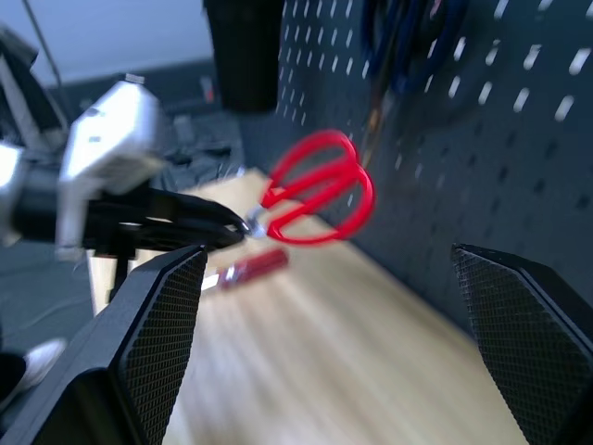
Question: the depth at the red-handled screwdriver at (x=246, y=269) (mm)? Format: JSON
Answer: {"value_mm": 408}

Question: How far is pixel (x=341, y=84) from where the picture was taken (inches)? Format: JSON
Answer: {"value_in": 13.7}

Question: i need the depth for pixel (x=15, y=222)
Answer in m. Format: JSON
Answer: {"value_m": 0.194}

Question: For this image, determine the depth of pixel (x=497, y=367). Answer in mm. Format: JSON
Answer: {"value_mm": 83}

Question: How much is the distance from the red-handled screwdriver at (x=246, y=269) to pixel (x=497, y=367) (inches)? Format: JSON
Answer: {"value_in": 13.4}

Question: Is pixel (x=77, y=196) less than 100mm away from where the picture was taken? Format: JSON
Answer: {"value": false}

